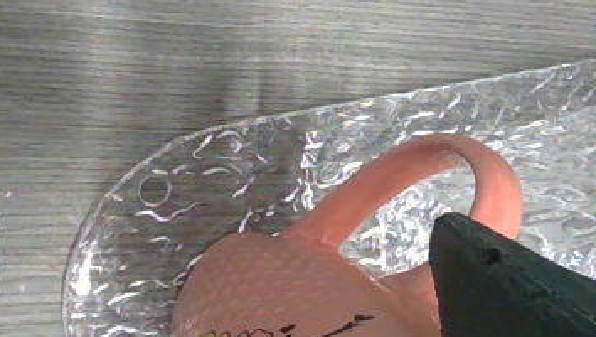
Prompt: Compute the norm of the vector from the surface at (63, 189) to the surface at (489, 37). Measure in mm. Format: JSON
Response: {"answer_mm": 152}

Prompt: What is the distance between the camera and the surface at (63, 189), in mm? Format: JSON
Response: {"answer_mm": 214}

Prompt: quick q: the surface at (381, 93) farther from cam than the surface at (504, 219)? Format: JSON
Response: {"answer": true}

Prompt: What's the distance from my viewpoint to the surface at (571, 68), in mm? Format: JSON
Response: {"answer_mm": 272}

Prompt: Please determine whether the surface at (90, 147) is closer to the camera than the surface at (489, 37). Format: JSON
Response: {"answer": true}

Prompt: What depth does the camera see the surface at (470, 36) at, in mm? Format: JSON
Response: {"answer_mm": 254}

